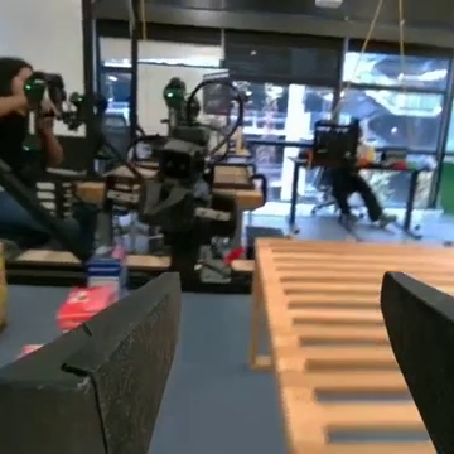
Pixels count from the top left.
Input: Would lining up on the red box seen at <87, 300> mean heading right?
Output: No
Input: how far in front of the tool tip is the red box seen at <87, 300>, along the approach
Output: Approximately 25.3 centimeters
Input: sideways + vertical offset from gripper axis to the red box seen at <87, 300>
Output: Left: 17.5 centimeters, then down: 15.9 centimeters
